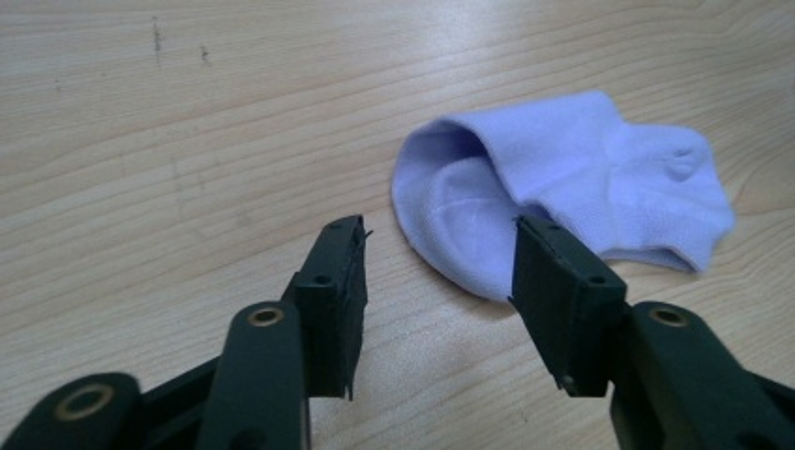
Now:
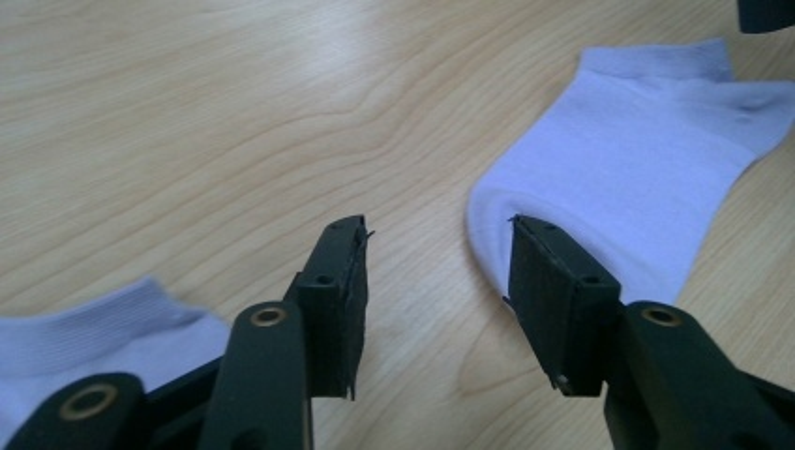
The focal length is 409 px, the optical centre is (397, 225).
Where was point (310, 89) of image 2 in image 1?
out of view
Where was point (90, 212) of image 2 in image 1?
[530, 26]
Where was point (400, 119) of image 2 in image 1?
[730, 20]
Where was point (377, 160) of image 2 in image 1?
[719, 40]
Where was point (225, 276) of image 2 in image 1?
[631, 78]
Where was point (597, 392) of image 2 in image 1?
on the gripper
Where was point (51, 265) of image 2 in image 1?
[516, 47]
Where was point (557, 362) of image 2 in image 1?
on the gripper
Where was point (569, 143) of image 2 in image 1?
out of view
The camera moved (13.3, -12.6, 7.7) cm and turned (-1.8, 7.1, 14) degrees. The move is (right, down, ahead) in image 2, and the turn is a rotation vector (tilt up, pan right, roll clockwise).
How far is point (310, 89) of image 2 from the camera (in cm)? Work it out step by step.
Same point in image 1: out of view, so can't triangulate
Depth ≈ 19.2 cm
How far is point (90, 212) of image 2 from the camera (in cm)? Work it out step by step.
Same point in image 1: (530, 26)
Lens distortion: small
Corrected for the turn = (530, 26) rotated by (1.8, -7.1, -14) degrees = (426, -5)
Parallax in x = 426 - 90 = 336 px
Pixels from centre = 426 - 397 = 29 px
Depth = (focal length · move right - pixels from centre · move ahead) / parallax = (409 · 13.3 - 29 · 7.7) / 336 = (5439.7 - 223.3) / 336 = 5216.4 / 336 = 15.5 cm
